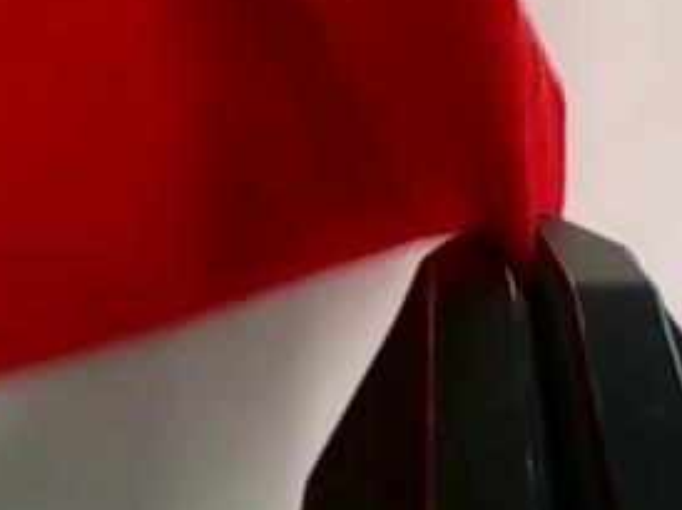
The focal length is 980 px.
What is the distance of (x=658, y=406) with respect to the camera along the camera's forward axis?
0.064 meters

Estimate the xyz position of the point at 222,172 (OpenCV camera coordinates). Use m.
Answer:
(-0.011, -0.008, 0.097)

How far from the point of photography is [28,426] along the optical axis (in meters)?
0.087

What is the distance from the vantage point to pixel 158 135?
0.308 feet

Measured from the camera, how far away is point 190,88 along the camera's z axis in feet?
0.313

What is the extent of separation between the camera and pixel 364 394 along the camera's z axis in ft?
0.233

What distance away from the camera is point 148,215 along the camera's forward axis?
94 mm

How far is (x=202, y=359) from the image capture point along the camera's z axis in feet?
0.314

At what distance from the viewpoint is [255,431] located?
0.097 meters

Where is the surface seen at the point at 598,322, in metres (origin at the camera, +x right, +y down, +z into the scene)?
(0.018, 0.005, 0.069)

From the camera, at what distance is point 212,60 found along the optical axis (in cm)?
9.6

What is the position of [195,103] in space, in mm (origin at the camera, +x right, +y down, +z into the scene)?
(-14, -15, 95)
